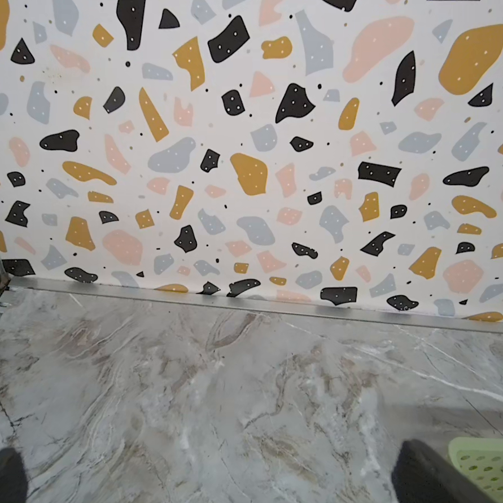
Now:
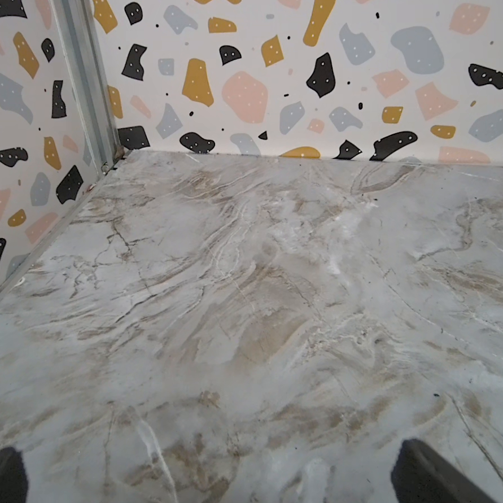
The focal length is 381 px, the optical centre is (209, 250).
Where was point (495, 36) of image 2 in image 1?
[307, 228]
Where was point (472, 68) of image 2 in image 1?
[294, 244]
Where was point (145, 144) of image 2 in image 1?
[31, 272]
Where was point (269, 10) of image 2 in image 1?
[141, 192]
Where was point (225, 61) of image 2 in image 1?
[104, 221]
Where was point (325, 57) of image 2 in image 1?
[188, 228]
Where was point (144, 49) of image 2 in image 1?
[27, 205]
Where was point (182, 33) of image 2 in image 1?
[63, 198]
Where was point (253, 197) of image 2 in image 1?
[127, 356]
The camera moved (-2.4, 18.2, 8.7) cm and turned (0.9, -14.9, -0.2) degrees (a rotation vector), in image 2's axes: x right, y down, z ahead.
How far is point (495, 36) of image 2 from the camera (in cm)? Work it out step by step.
In image 1: (307, 228)
Lens distortion: small, but non-square pixels can throw off triangulation
Depth by eye: about 38.2 cm
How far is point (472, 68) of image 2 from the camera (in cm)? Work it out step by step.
In image 1: (294, 244)
Lens distortion: small, but non-square pixels can throw off triangulation
Depth by eye: about 40.1 cm
